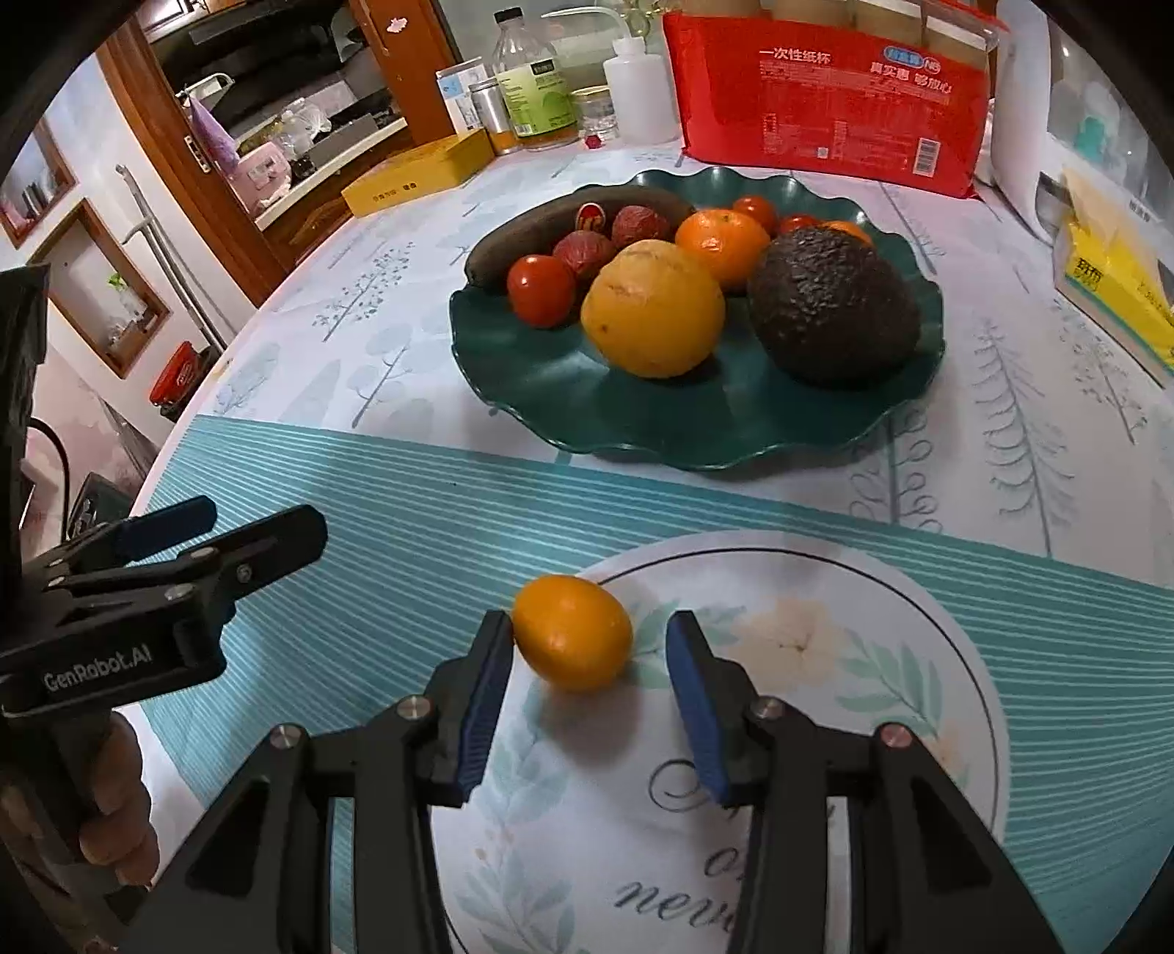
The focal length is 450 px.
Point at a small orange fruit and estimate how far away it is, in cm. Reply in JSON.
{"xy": [572, 633], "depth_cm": 11.2}
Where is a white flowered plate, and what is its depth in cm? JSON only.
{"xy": [844, 646], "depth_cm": 11.8}
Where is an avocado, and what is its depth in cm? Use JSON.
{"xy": [833, 305], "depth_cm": 12.3}
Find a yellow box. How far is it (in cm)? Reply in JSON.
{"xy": [418, 173], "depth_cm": 38.1}
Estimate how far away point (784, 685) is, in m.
0.12
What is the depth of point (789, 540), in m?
0.14
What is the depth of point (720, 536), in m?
0.15
